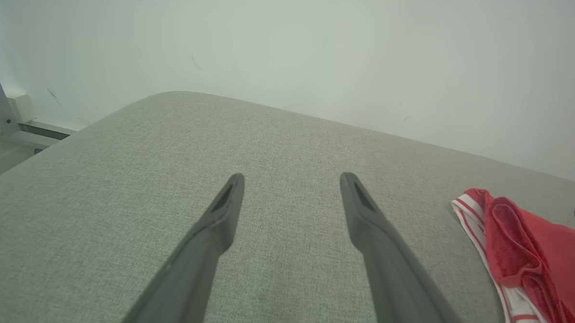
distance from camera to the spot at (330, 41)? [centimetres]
56.3 cm.
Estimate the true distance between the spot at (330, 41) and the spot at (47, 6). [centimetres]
71.0 cm.
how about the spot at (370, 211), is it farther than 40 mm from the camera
Yes.
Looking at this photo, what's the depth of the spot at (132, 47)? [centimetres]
59.5 cm.
